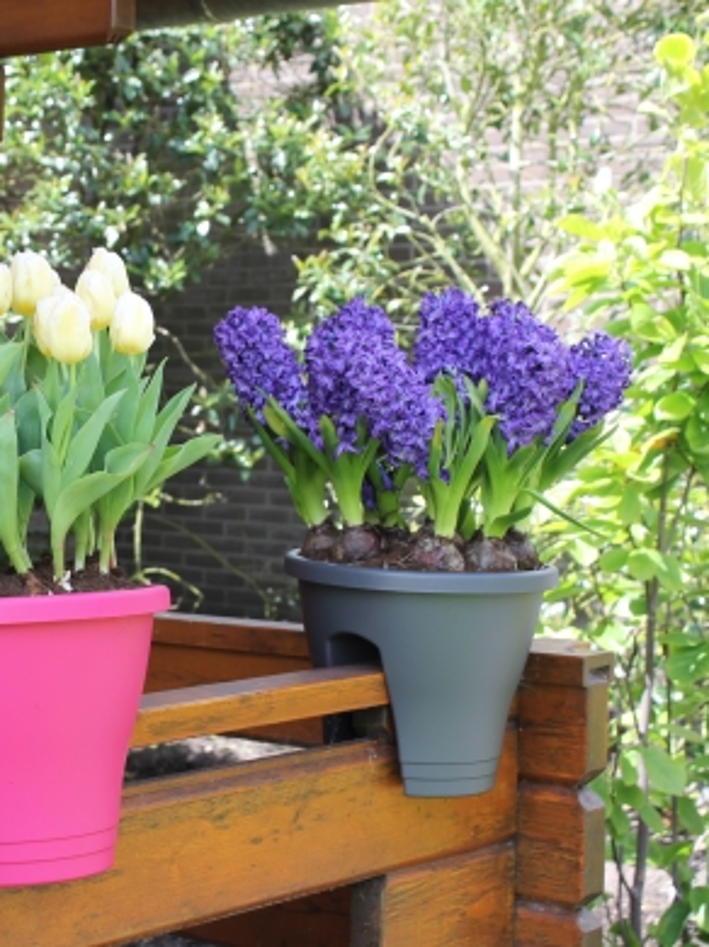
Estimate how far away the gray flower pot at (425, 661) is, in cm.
186.7
